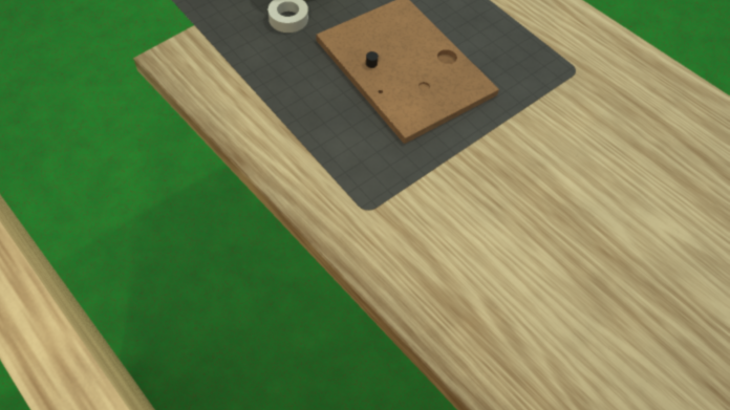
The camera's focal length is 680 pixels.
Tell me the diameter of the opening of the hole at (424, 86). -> 0.6 inches
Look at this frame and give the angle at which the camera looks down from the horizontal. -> 59°
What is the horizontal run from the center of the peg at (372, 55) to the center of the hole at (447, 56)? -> 4.2 inches
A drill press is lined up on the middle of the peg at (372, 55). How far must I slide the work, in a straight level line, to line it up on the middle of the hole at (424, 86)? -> 3.1 inches
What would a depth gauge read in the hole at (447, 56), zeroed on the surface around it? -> 0.4 inches
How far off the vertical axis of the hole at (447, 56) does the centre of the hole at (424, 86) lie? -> 2.6 inches
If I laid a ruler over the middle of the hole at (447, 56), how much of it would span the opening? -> 1.1 inches
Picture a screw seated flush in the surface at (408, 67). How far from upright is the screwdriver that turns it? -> 0°
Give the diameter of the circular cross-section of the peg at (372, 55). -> 0.7 inches
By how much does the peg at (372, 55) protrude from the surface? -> 0.6 inches
